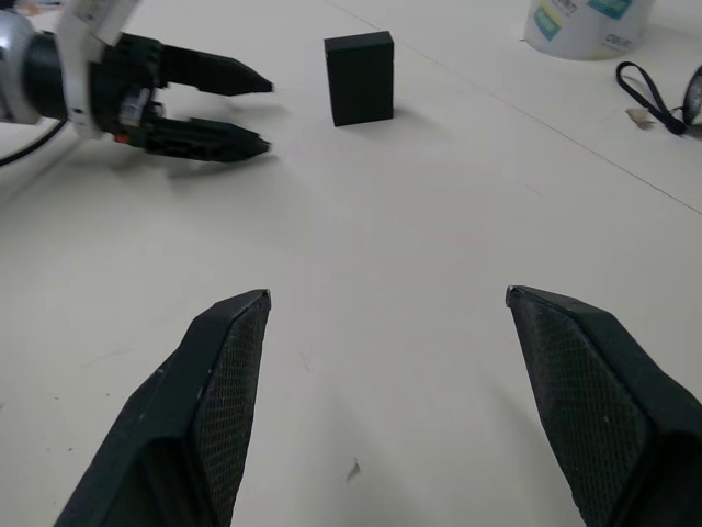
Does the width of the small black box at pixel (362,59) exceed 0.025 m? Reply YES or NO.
YES.

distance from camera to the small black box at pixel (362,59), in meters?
Approximately 0.270 m.

